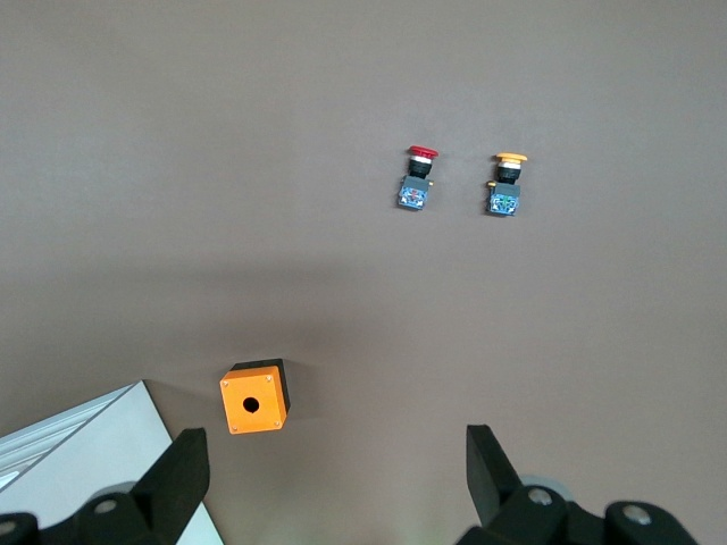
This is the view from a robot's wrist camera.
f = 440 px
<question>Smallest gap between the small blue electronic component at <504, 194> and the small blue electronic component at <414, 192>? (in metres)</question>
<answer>0.076 m.</answer>
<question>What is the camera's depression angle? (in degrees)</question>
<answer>81 degrees.</answer>
